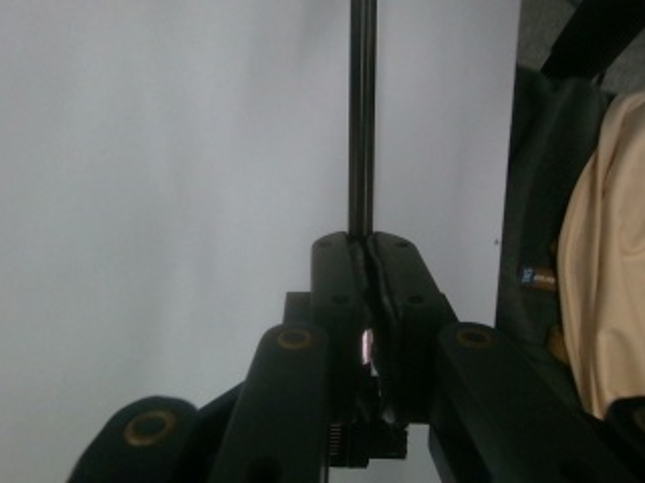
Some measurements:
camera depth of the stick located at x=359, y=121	4 in.
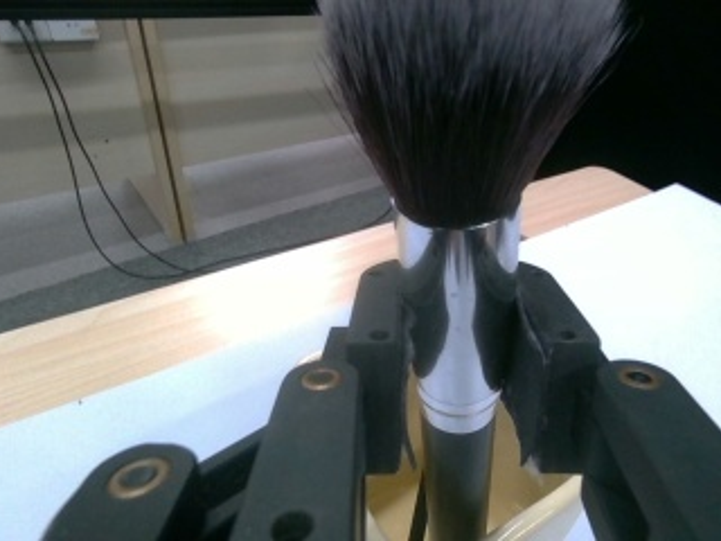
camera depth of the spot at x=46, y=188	48 in.
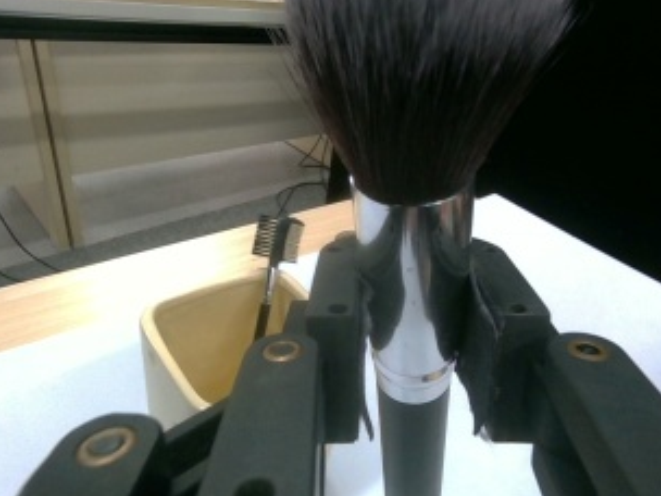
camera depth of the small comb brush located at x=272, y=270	10 in.
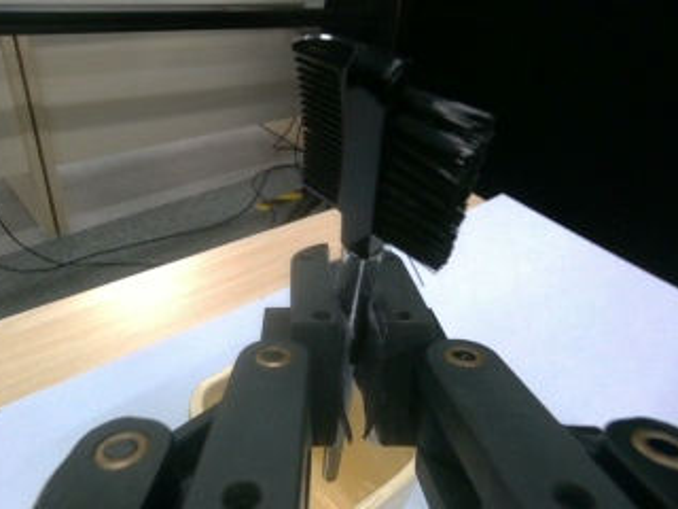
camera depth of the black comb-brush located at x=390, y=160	3 in.
